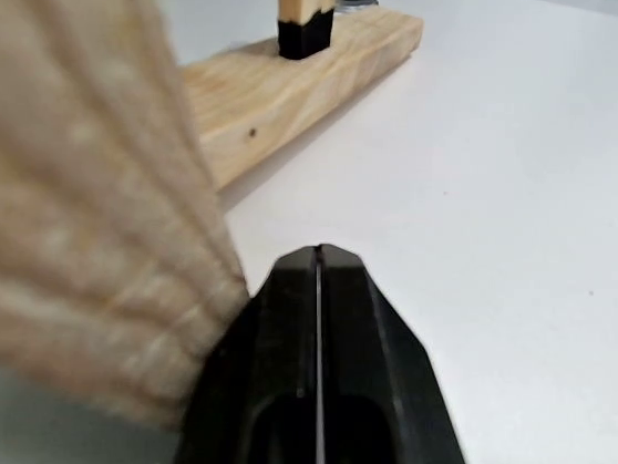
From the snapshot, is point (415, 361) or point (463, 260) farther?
point (463, 260)

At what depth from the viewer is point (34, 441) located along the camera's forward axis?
0.242 feet

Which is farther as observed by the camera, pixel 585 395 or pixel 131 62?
pixel 585 395

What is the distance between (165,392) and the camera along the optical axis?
6.6 centimetres

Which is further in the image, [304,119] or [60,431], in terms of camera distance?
[304,119]

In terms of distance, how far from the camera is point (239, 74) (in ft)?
0.503

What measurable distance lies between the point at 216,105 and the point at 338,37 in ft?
0.344

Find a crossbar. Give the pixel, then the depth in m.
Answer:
(278, 84), 0.151 m

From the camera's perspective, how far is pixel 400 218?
0.134 metres

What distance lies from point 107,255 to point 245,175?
95mm

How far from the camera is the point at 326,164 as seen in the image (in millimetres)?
157

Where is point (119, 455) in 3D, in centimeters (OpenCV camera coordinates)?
(-4.2, 4.9, 7.2)

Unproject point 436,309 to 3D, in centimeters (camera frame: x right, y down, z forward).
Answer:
(4.0, 2.4, 10.6)

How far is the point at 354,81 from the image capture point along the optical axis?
7.61 inches

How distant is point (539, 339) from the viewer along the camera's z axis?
101 mm

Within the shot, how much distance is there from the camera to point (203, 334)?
0.231 ft

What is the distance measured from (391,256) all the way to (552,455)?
0.067 metres

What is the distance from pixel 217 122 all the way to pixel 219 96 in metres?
0.019
